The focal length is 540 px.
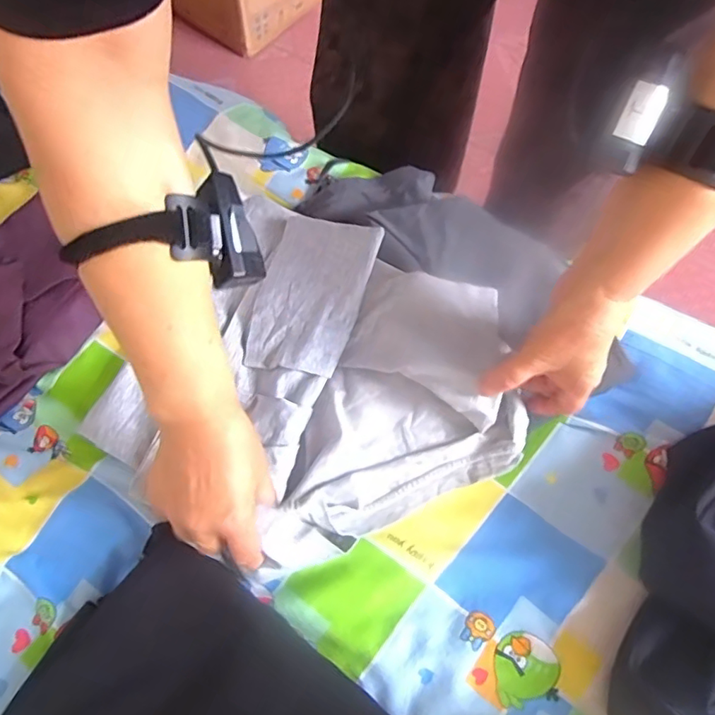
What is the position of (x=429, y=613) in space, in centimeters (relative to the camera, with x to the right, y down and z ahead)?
(5.8, 20.5, 43.4)

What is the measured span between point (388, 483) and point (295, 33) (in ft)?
4.148

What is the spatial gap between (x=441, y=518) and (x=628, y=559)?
0.154 metres

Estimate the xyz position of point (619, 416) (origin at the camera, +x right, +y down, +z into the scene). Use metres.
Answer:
(0.235, 0.053, 0.499)

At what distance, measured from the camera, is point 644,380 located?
1.651 feet

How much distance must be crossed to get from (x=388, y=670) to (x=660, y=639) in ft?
0.647

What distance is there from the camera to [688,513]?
0.408m

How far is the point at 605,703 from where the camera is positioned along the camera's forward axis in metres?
0.406

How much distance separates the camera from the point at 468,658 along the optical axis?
42.0cm

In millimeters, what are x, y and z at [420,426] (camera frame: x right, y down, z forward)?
(55, 60, 475)

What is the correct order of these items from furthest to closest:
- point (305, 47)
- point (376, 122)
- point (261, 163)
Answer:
point (305, 47)
point (376, 122)
point (261, 163)

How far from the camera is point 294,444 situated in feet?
1.523

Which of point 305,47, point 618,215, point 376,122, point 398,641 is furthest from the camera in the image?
point 305,47

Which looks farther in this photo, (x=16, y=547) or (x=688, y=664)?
(x=16, y=547)

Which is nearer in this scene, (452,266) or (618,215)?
(618,215)

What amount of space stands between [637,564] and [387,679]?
221 millimetres

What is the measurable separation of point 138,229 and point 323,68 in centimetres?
42.0

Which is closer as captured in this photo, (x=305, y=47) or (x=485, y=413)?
(x=485, y=413)

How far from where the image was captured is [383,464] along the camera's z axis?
45.8 cm

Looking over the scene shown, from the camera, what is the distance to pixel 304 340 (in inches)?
18.95

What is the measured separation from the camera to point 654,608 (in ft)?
1.344

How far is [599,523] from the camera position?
1.522ft

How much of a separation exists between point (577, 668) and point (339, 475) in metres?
0.232
